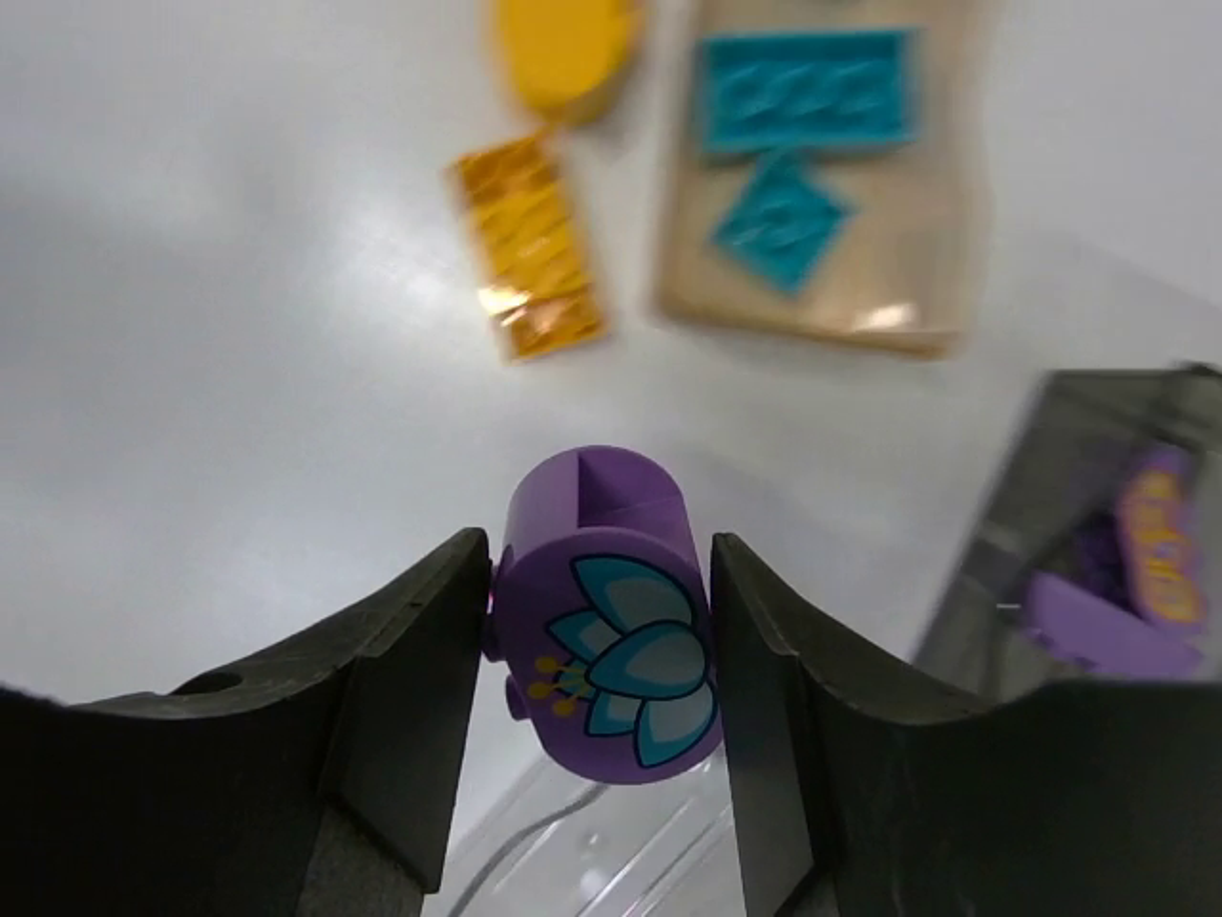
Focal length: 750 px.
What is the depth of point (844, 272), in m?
0.25
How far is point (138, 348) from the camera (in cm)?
24.0
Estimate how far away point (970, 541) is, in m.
0.26
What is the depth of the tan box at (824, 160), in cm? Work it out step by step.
Actual span ≈ 10.2 cm
Endpoints: (676, 139), (982, 183)
Span in the image = √((982 − 676)² + (183 − 139)²) = 309 px
Distance from the camera = focal length × actual span / span in the image = 750 × 10.2 / 309 = 24.8 cm
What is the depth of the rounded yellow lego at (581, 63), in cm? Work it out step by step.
Actual span ≈ 3.7 cm
Endpoints: (499, 63), (632, 63)
Span in the image = 632 − 499 = 133 px
Distance from the camera = focal length × actual span / span in the image = 750 × 3.7 / 133 = 20.9 cm
